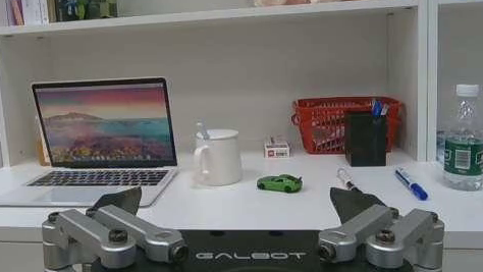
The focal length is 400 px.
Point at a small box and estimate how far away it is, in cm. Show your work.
Location: (277, 147)
Edges: (264, 147), (289, 147)
Apparent size = 289 - 264 = 25 px
Real size ≈ 6.1 cm
Distance from the camera = focal length × real size / apparent size = 400 × 6.1 / 25 = 97.6 cm
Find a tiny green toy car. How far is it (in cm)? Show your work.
Location: (284, 182)
Edges: (258, 180), (301, 185)
Apparent size = √((301 - 258)² + (185 - 180)²) = 43 px
Real size ≈ 8.1 cm
Distance from the camera = focal length × real size / apparent size = 400 × 8.1 / 43 = 75.3 cm
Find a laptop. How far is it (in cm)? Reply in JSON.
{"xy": [107, 128], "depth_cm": 86.5}
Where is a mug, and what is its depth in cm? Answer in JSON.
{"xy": [218, 167], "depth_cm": 76.2}
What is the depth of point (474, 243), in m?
0.534
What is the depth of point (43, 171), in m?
0.934
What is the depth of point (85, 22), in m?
0.913
